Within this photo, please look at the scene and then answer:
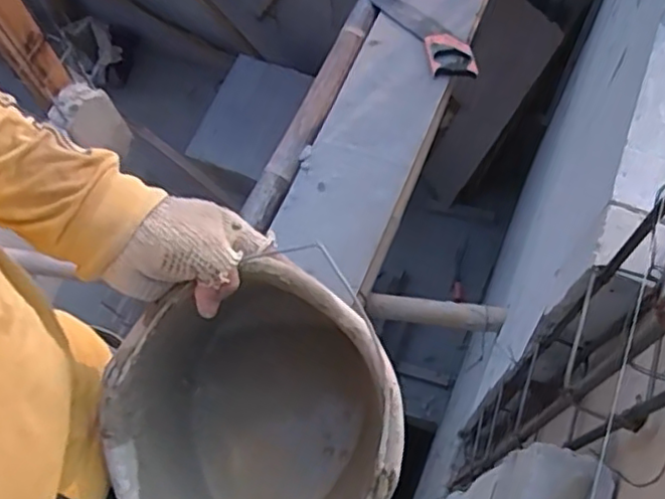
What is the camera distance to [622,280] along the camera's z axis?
0.644m

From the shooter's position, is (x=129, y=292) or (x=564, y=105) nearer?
(x=129, y=292)

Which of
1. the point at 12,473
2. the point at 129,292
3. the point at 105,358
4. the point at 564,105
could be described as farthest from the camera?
the point at 564,105

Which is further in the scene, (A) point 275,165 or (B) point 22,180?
(A) point 275,165

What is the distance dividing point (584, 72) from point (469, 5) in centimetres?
38.7

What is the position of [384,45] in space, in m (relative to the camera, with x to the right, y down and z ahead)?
(0.137, -0.517, 1.656)

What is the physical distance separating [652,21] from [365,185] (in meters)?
0.721

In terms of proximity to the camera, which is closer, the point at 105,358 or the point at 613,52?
the point at 105,358

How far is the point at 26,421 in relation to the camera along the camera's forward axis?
0.393m

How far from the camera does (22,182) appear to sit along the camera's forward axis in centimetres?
44.7

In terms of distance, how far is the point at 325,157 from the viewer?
1531 millimetres

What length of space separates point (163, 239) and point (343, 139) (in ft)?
3.706

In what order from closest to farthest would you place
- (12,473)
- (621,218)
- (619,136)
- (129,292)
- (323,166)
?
(12,473) < (129,292) < (621,218) < (323,166) < (619,136)

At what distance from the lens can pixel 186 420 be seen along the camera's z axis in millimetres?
617

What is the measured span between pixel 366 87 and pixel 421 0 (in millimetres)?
324

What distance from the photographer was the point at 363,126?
5.168ft

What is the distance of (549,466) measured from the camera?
1.854 feet

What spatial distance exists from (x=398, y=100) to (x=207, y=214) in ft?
3.949

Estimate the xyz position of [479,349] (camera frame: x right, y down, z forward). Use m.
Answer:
(0.377, 0.256, 1.631)

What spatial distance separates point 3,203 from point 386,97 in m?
1.261

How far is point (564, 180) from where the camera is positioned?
196.2 centimetres

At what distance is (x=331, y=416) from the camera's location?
23.92 inches

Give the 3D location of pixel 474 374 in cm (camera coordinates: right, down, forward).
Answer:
(36.8, 32.3, 164.5)
